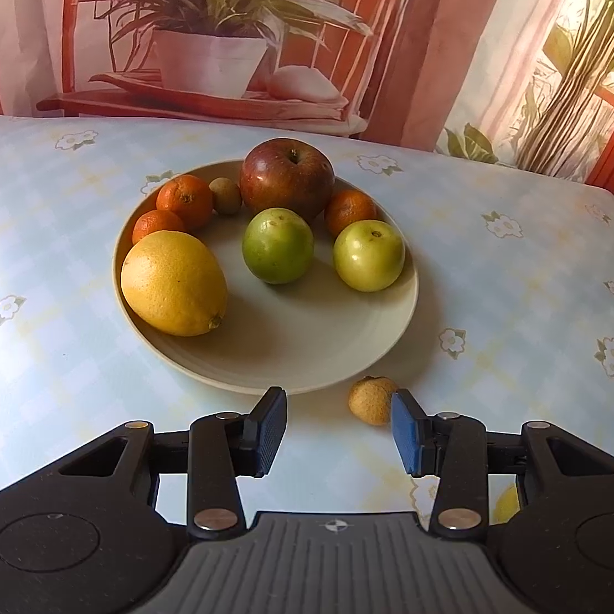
**Question:** Looking at the green apple located at (368, 251), how wide is it?
**Answer:** Approx. 5 centimeters.

**Question:** What's the as-the-crow-flies distance from the beige plate located at (304, 335) to the small brown fruit located at (371, 393)?
**Answer:** Approx. 6 centimeters.

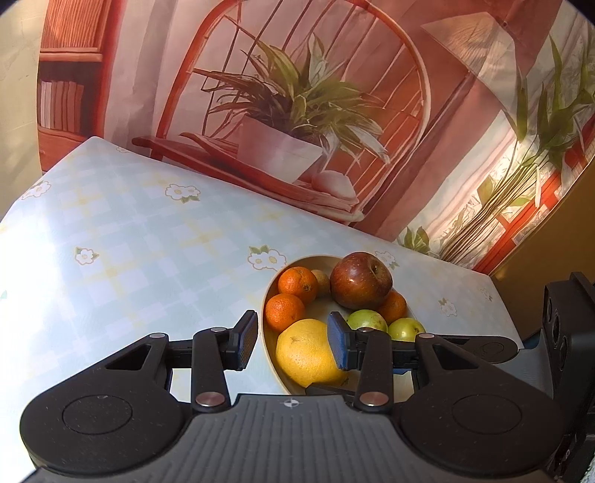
**Question:** Looking at the red apple, how wide is it?
**Answer:** Approx. 6 centimeters.

**Question:** What's the as-the-crow-flies distance from the beige plate located at (323, 305) to the red apple located at (360, 279)?
**Answer:** Approx. 5 centimeters.

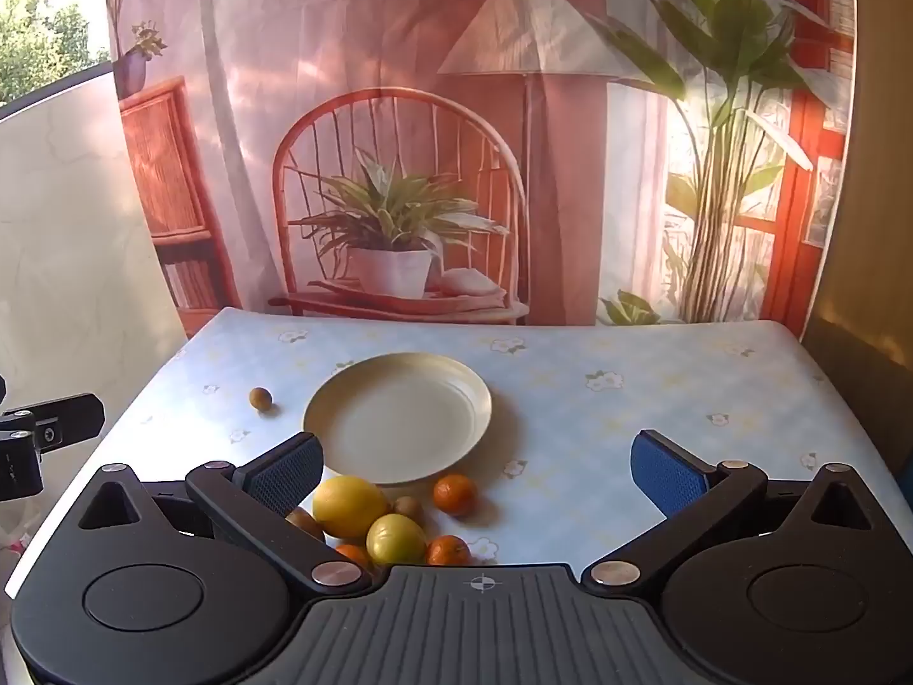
**Question:** Looking at the orange located at (454, 494), how wide is it?
**Answer:** Approx. 4 centimeters.

**Question:** What's the as-the-crow-flies distance from the orange located at (454, 494) to the beige plate located at (398, 417)?
**Answer:** Approx. 14 centimeters.

